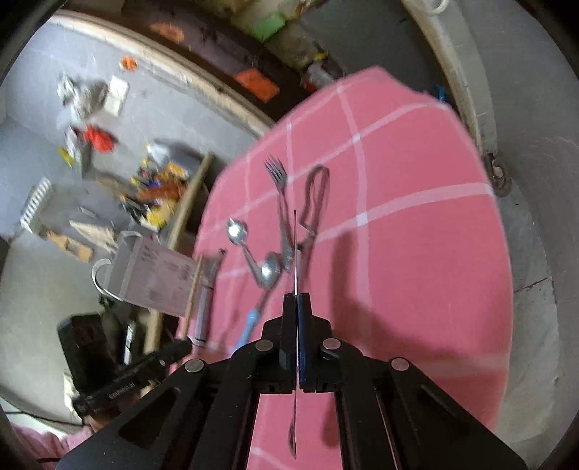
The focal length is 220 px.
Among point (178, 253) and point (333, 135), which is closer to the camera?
point (333, 135)

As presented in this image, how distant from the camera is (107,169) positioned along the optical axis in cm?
83.7

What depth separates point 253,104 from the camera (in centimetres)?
66.2

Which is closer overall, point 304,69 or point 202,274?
point 202,274

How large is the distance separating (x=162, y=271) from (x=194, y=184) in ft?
1.826

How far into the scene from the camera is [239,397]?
5.3 cm

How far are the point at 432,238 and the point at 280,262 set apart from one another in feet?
0.471

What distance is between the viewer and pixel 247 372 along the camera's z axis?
6.4 cm

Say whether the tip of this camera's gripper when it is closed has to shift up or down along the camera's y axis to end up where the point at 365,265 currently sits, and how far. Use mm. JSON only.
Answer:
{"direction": "up", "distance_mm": 22}

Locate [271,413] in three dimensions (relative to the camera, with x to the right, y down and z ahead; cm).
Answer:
(-1.7, 14.9, 15.4)

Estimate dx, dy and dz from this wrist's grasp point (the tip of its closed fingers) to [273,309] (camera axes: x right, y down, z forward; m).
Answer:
(-0.018, 0.026, 0.079)

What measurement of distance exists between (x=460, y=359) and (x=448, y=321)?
0.076ft

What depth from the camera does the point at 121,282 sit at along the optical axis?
0.297 m

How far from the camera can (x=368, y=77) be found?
0.210m

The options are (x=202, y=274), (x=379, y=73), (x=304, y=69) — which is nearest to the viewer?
(x=379, y=73)

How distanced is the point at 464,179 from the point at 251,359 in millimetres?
153

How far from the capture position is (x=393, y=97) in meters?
0.176

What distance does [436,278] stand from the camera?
0.104m

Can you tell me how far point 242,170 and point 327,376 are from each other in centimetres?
38.4

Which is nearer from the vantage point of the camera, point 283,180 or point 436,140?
point 436,140

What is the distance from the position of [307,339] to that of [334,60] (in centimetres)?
172.9

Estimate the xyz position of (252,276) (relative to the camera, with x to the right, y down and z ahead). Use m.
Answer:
(-0.047, 0.039, 0.264)

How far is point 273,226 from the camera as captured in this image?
26.7cm

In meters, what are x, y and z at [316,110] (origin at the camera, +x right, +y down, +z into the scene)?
(0.037, -0.187, 0.271)

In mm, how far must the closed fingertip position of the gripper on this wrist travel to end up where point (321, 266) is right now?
60

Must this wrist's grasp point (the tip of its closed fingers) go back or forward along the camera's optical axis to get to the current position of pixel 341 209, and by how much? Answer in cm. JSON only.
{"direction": "forward", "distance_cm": 5.9}

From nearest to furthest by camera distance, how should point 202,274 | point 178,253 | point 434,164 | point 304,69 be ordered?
point 434,164 < point 178,253 < point 202,274 < point 304,69
